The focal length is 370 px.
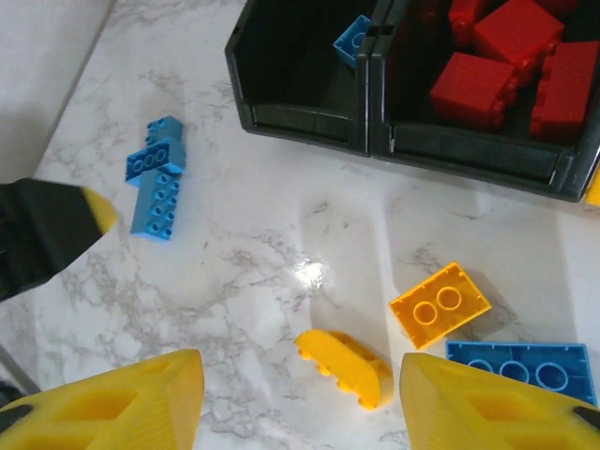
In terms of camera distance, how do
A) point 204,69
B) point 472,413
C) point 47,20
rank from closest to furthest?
point 472,413 → point 204,69 → point 47,20

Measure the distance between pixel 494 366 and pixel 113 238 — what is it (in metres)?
0.376

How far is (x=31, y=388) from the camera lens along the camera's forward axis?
0.401m

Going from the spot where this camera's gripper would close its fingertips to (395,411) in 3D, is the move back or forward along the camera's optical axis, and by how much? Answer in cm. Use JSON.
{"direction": "forward", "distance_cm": 13.4}

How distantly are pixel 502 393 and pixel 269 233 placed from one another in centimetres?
24.7

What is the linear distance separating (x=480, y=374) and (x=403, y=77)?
0.659 feet

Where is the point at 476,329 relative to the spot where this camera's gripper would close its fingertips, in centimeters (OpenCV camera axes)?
(10.5, 2.4, 12.5)

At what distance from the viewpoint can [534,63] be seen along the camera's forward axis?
0.715ft

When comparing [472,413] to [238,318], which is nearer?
[472,413]

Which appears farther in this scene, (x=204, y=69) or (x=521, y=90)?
(x=204, y=69)

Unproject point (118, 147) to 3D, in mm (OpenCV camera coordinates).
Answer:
(-220, -98, 445)

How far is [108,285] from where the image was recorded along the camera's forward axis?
1.265 feet

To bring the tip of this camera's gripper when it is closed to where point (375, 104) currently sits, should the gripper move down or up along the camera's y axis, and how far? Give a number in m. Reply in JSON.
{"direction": "up", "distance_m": 0.111}

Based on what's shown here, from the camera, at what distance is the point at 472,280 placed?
8.92 inches

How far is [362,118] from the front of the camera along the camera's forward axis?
234mm

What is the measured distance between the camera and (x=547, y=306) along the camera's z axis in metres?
0.205

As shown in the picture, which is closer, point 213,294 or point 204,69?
point 213,294

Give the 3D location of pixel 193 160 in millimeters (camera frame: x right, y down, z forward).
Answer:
(-108, -69, 376)

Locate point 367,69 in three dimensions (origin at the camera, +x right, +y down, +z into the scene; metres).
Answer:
(0.040, -0.092, 0.213)

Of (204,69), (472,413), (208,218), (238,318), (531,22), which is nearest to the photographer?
(472,413)

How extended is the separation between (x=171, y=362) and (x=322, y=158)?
24.1cm

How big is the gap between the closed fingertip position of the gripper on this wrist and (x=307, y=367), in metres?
0.179

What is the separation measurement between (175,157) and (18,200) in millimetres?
165

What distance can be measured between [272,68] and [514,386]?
0.294 m

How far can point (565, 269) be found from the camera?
0.675 feet

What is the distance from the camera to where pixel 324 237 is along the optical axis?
0.926 feet

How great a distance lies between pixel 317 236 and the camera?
28.5 cm
